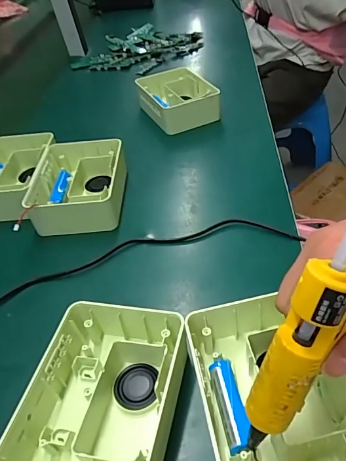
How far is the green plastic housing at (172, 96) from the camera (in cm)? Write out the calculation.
Opposite edges: (142, 110), (219, 90)
Actual span ≈ 14.0 cm
Span in the image = √((219 - 142)² + (110 - 90)²) = 80 px
Focal length ≈ 390 px
Distance from the camera = focal length · actual span / span in the image = 390 · 14.0 / 80 = 68.2 cm
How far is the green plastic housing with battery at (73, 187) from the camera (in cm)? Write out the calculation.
Opposite edges: (23, 198), (123, 198)
Actual span ≈ 13.2 cm
Span in the image = 123 - 23 = 100 px
Distance from the camera = focal length · actual span / span in the image = 390 · 13.2 / 100 = 51.5 cm
